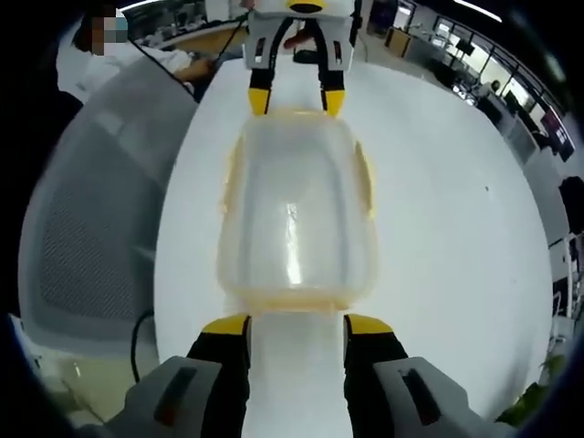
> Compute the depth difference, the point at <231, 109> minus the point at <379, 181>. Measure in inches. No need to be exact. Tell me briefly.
Looks like 2 inches.
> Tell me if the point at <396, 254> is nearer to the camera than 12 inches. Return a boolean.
true
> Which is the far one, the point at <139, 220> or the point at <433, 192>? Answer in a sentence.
That would be the point at <433, 192>.
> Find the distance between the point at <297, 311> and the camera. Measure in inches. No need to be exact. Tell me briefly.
7 inches or so.
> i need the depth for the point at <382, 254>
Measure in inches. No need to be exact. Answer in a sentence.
I'd say 8 inches.
